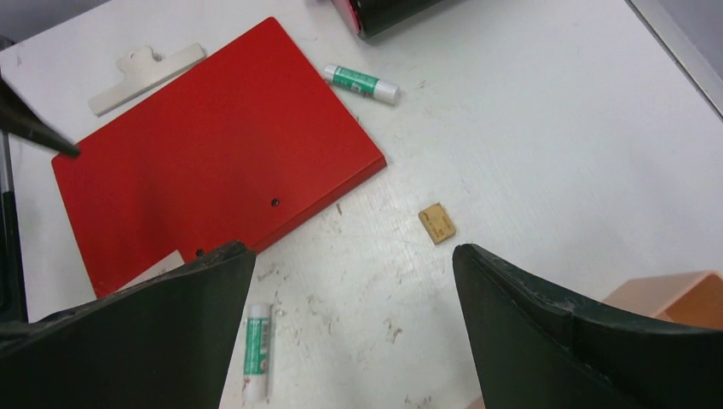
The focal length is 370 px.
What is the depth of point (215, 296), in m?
0.111
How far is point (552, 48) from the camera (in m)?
0.377
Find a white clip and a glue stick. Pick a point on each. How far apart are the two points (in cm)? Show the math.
White clip: at (147, 72), depth ≈ 43.6 cm
Glue stick: at (360, 83), depth ≈ 37.8 cm
Gap in the image plane ≈ 25.5 cm
Depth gap = 43.6 - 37.8 = 5.8 cm
Distance = sqrt(gap in the image plane^2 + depth gap^2) = sqrt(25.5^2 + 5.8^2) = 26.2 cm
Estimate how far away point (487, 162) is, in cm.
35.6
